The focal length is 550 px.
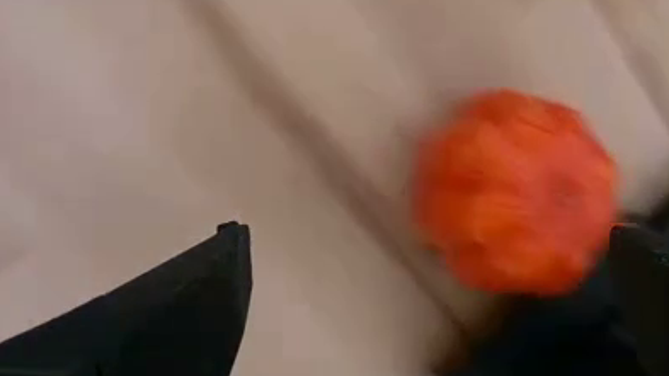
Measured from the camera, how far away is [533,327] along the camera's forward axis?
229 millimetres

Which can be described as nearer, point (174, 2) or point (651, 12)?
point (174, 2)

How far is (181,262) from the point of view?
9.0 cm

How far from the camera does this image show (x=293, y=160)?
0.226 meters

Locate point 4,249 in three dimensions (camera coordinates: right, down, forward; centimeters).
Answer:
(-11.8, 2.1, 21.1)

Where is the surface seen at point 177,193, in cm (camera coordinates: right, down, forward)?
(-5.9, 0.2, 22.0)

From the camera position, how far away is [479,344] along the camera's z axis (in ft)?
0.819

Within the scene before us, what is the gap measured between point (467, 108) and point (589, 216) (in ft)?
0.236

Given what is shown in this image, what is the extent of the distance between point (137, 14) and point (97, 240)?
0.086 m

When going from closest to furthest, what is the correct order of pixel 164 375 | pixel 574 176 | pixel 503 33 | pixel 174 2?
pixel 164 375
pixel 574 176
pixel 174 2
pixel 503 33

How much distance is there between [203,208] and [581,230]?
14.2cm

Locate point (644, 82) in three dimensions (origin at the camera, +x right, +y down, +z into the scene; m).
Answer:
(0.150, -0.051, 0.250)

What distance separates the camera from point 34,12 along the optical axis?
0.665ft

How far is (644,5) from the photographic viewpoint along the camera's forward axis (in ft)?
0.805

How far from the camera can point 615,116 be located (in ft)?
0.817

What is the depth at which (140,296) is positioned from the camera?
0.253 ft

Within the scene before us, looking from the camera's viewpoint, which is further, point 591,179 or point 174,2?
point 174,2

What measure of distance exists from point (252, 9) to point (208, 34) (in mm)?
20

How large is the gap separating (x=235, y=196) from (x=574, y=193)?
0.128 metres

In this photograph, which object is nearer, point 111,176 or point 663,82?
point 111,176

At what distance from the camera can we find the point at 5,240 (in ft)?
0.692

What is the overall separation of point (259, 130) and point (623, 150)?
171mm

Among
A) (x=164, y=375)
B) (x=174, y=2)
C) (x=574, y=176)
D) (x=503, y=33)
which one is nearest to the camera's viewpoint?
(x=164, y=375)
